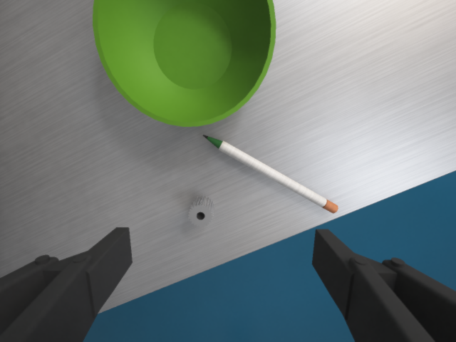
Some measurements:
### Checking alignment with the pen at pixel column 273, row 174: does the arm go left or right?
Right

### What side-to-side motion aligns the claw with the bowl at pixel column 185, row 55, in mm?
28 mm to the left

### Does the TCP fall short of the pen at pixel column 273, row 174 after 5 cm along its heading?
Yes

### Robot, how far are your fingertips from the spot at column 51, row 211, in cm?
17.4 cm

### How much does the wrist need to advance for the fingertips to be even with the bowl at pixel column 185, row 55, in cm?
6.5 cm

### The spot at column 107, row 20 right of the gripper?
No

